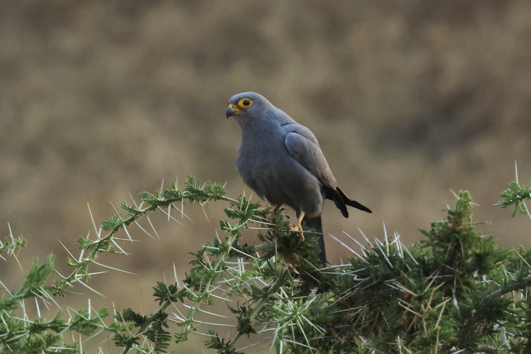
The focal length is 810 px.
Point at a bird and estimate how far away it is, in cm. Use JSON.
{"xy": [284, 163], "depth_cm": 116.9}
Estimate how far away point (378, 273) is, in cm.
75.7
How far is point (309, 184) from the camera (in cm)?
116.9
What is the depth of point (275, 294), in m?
0.83
